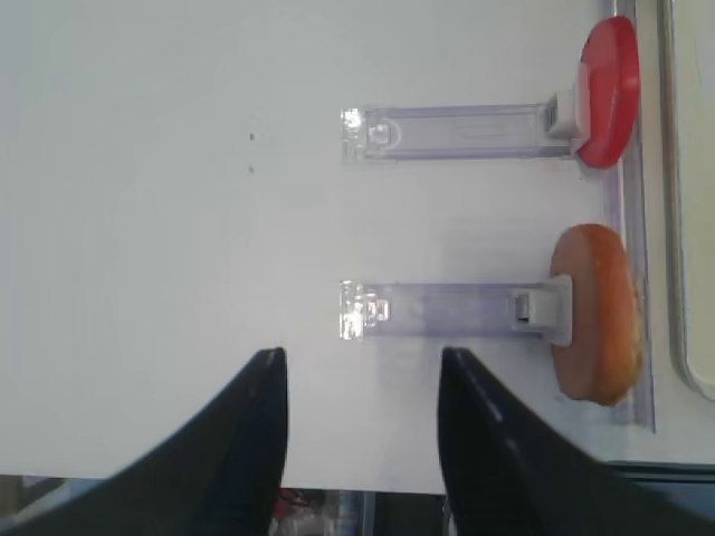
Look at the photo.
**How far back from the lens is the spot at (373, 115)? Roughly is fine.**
36 cm

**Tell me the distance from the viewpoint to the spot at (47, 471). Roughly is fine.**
36 cm

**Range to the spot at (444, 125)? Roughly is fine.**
36 cm

